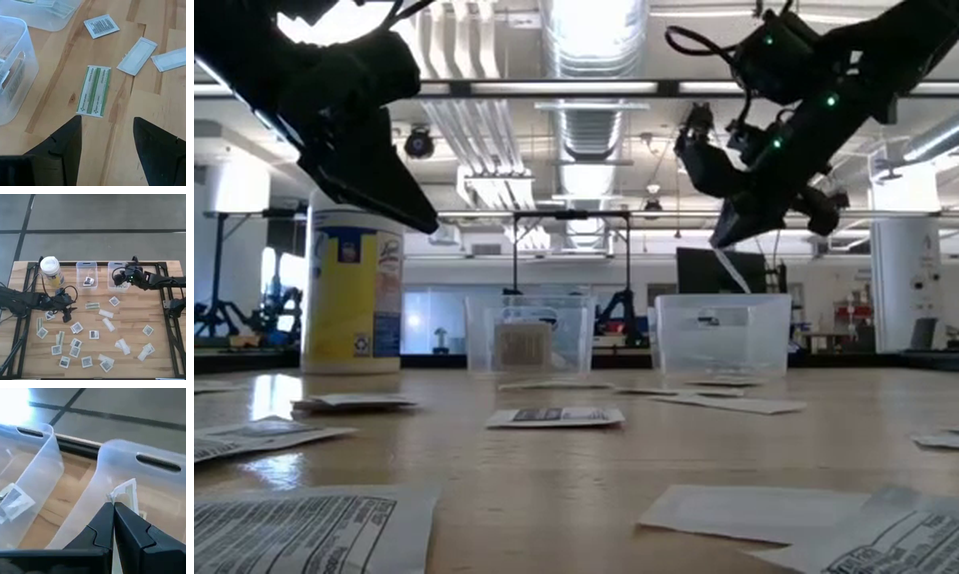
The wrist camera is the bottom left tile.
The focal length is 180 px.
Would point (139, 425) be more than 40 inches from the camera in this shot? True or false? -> true
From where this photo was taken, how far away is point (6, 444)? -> approx. 13.8 inches
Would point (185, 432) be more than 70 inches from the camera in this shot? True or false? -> false
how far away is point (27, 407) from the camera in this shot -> approx. 83.8 inches
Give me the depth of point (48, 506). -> approx. 11.5 inches
